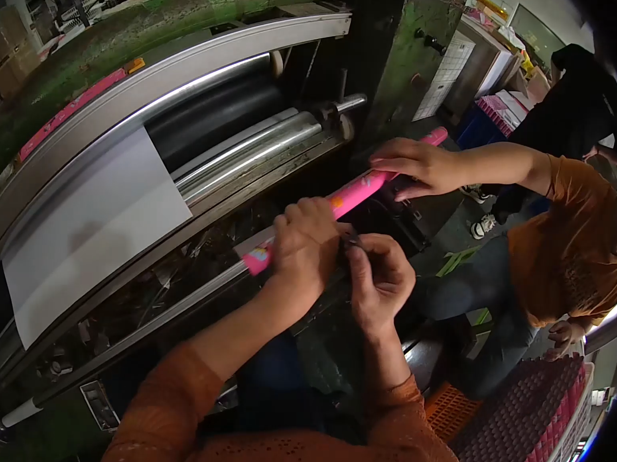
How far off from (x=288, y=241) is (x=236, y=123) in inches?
11.15

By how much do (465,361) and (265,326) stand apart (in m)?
1.05

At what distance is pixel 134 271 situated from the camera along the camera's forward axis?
0.913 ft

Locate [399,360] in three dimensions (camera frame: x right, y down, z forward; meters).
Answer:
(0.130, 0.175, 0.286)

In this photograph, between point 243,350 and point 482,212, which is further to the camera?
point 482,212

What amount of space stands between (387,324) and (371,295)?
0.05m

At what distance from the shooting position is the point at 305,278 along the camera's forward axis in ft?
0.88

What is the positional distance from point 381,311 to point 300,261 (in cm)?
10.4

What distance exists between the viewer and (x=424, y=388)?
736mm

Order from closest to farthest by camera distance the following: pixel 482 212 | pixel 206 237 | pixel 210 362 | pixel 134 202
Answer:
pixel 210 362, pixel 134 202, pixel 206 237, pixel 482 212

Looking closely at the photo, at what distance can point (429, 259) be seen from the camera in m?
1.28

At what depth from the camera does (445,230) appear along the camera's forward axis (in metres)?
1.33

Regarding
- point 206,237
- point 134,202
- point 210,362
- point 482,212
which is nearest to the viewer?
point 210,362

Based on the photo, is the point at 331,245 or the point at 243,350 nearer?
the point at 243,350

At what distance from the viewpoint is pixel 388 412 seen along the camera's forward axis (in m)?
0.28

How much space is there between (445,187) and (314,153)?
0.21m

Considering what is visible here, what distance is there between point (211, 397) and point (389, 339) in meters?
0.23

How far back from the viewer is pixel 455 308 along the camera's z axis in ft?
2.11

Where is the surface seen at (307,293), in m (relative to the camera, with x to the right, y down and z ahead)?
(0.000, 0.071, 0.272)

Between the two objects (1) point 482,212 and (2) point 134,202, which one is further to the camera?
(1) point 482,212

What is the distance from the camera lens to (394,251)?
23.2 cm

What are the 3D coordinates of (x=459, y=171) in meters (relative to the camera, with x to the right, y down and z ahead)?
(0.233, -0.089, 0.313)

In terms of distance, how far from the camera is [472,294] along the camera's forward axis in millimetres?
615
